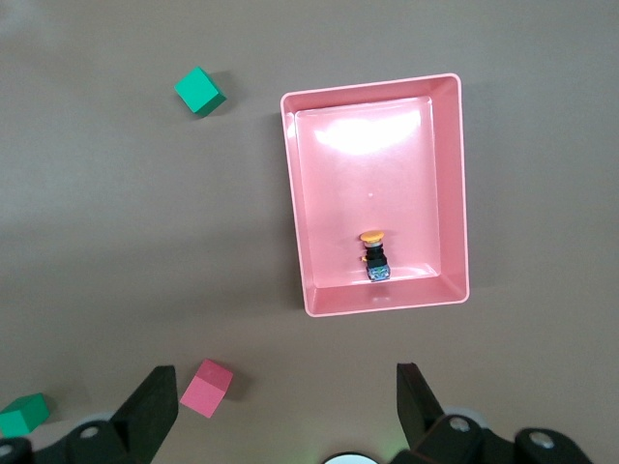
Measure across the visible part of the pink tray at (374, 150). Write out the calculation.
Real span ≈ 32.3 cm
Edges: (369, 84), (394, 308)
Apparent span = √((394 - 369)² + (308 - 84)²) = 225 px
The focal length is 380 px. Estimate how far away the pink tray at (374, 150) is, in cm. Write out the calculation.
Depth = focal length · real span / apparent span = 380 · 32.3 / 225 = 54.6 cm
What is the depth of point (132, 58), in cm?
58.5
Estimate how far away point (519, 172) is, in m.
0.600
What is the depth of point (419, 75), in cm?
57.6
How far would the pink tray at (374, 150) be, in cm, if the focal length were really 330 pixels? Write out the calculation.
Depth = focal length · real span / apparent span = 330 · 32.3 / 225 = 47.4 cm
